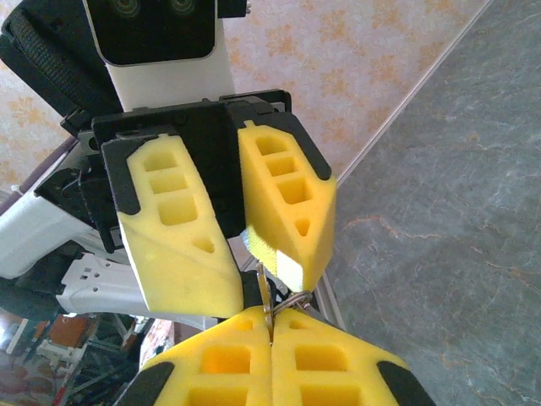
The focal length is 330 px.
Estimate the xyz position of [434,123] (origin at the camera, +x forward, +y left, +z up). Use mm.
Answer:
(465, -228, 108)

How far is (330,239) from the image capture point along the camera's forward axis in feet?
0.366

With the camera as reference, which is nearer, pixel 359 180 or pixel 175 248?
pixel 175 248

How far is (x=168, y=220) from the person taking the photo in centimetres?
9.8

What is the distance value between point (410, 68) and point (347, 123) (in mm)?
151

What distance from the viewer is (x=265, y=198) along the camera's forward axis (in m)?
0.108

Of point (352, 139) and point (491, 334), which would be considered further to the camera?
point (352, 139)

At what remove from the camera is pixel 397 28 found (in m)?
0.580

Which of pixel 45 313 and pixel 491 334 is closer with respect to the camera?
pixel 491 334

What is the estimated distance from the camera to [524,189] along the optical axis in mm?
314

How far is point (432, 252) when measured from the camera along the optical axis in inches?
14.49

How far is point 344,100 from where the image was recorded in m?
0.634

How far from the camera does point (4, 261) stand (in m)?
0.332

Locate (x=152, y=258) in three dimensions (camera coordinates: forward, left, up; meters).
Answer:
(0.089, 0.033, -0.016)

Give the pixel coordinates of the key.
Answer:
(269,299)

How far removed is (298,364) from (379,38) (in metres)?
0.635

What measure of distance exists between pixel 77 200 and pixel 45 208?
0.231ft

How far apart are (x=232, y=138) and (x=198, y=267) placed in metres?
0.067
